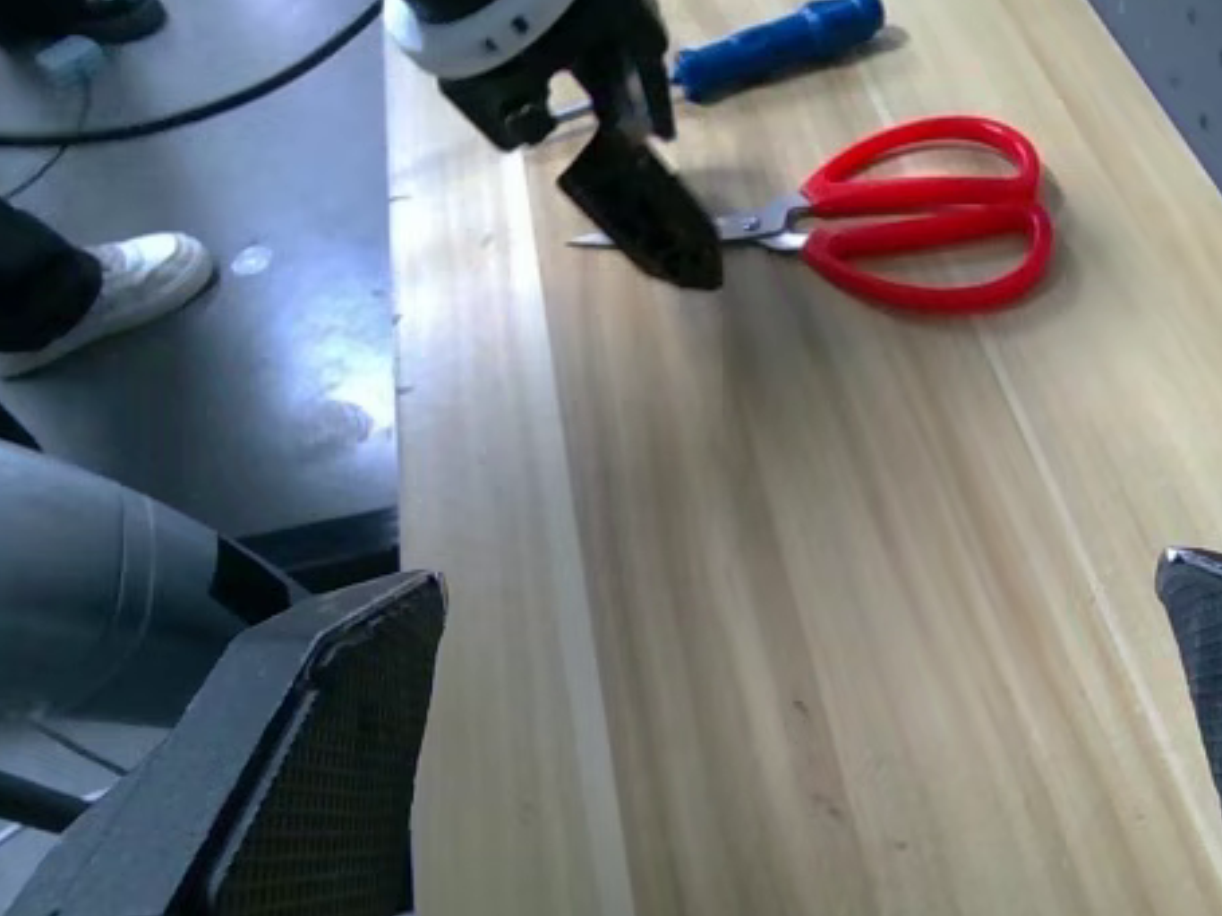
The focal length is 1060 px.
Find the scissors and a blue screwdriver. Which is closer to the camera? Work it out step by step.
Scissors: at (952, 208), depth ≈ 35.4 cm
Blue screwdriver: at (833, 25), depth ≈ 39.9 cm
Comparison: 35.4 < 39.9
Closer: scissors
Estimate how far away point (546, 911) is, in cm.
25.0
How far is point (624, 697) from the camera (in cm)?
27.6
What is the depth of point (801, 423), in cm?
31.5
